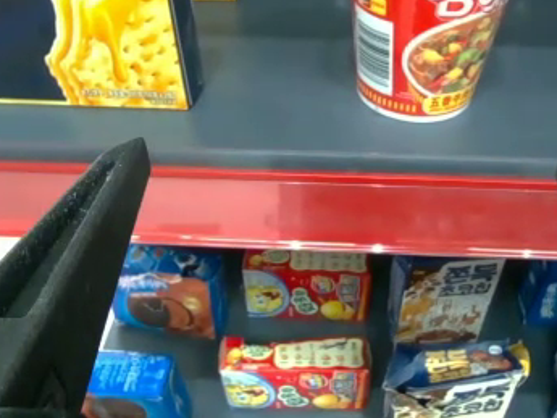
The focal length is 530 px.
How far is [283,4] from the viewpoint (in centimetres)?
35.7

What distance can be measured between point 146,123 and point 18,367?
0.20 m

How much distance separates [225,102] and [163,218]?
67mm

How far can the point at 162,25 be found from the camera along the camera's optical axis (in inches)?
9.26

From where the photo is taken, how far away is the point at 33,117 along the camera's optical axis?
26.4cm

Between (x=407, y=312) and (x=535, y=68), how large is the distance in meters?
0.30

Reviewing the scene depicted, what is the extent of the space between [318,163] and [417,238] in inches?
2.18

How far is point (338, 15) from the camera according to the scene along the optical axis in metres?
0.34

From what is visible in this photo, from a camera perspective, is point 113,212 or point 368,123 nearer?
point 113,212

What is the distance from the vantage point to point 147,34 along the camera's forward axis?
23.9cm

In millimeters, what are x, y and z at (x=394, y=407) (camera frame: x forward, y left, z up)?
(418, -93, -157)

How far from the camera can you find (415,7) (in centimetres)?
20.4

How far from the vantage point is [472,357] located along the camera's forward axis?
0.42 m

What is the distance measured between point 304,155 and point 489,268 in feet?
1.08

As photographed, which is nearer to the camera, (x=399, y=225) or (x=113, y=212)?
(x=113, y=212)

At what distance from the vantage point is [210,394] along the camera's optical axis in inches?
21.52

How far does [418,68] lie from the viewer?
226 mm

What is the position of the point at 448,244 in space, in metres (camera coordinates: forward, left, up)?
(0.232, -0.076, -0.016)

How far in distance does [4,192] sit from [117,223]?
0.17 meters

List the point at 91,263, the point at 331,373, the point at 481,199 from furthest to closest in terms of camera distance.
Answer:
the point at 331,373, the point at 481,199, the point at 91,263

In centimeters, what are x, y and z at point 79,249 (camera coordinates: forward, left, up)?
(9.2, 3.4, -0.7)

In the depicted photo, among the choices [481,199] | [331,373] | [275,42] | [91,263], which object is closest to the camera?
[91,263]

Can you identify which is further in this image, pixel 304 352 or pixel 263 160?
pixel 304 352
